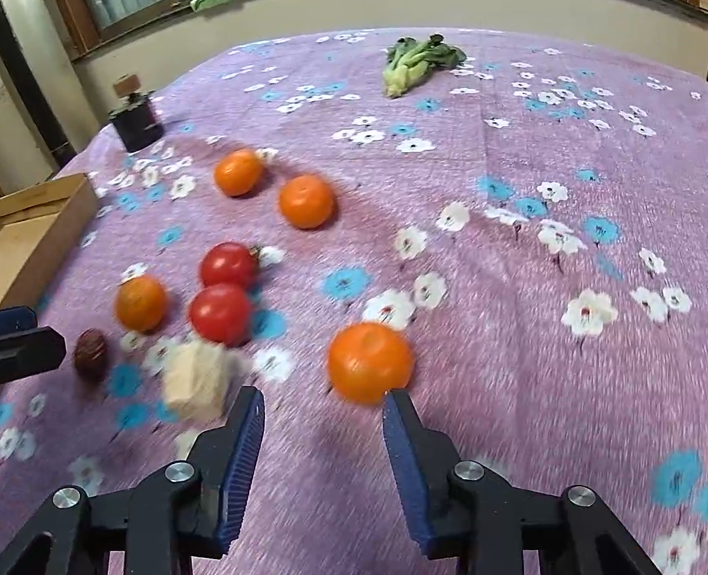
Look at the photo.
The camera's distance to pixel (569, 305) comes out to 168 mm.
Measured from the camera, pixel (213, 285) is 196 mm away.
Pixel (104, 336) and pixel (630, 316) differ in depth, and the closer of them is pixel (630, 316).
Pixel (537, 504) is at a depth of 70 mm.
